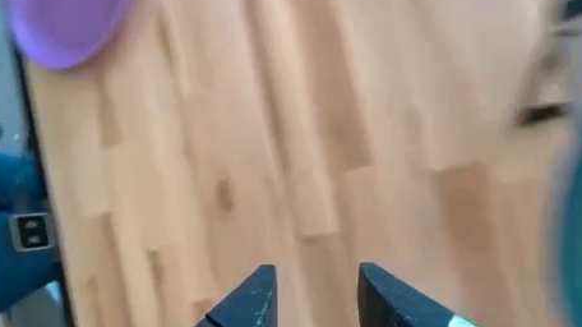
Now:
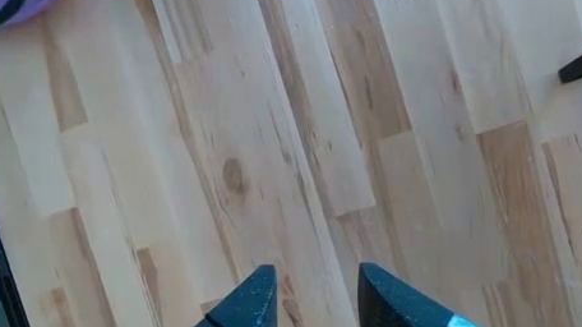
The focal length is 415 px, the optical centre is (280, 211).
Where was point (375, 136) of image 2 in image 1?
[341, 168]
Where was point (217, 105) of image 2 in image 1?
[215, 134]
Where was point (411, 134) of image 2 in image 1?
[372, 169]
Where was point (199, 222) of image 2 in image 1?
[196, 232]
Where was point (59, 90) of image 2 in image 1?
[104, 117]
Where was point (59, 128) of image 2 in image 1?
[101, 146]
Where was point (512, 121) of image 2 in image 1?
[467, 161]
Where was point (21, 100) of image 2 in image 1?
[78, 124]
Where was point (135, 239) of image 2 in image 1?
[148, 241]
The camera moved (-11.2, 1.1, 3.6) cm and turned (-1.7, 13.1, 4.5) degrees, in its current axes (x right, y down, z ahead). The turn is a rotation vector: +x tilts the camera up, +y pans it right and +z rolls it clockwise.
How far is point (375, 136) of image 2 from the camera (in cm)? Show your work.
Same point in image 1: (341, 168)
Lens distortion: small
Without the rotation = (341, 168) rotated by (1.7, -13.1, -4.5) degrees = (242, 155)
Shift in x = 242 - 375 = -133 px
Pixels from centre = 242 - 280 = -38 px
Depth = (focal length × move right - pixels from centre × move ahead) / shift = (415 × (-11.2) - (-38) × 3.6) / (-133) = (-4648 - (-136.8)) / (-133) = -4511.2 / (-133) = 33.9 cm
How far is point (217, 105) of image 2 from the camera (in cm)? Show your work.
Same point in image 1: (215, 134)
Lens distortion: small
Without the rotation = (215, 134) rotated by (1.7, -13.1, -4.5) degrees = (105, 125)
Shift in x = 105 - 217 = -112 px
Pixels from centre = 105 - 280 = -175 px
Depth = (focal length × move right - pixels from centre × move ahead) / shift = (415 × (-11.2) - (-175) × 3.6) / (-112) = (-4648 - (-630)) / (-112) = -4018 / (-112) = 35.9 cm
